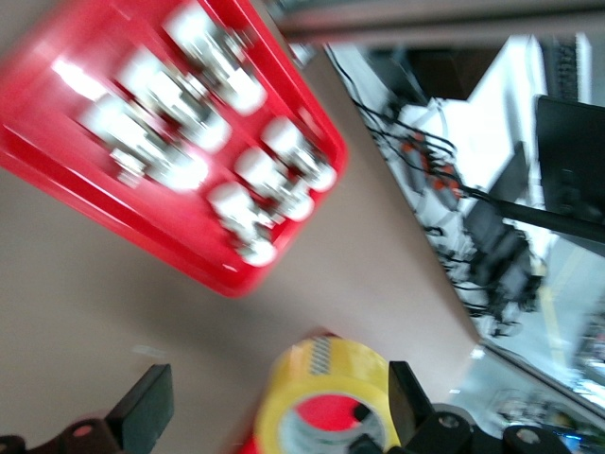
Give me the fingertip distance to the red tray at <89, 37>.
About 32.4 centimetres
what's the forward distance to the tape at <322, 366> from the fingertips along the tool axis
About 9.6 centimetres
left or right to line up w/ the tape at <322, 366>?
Right
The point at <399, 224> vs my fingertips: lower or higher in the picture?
Higher
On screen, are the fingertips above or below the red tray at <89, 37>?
Below
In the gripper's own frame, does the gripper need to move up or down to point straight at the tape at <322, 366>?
Down
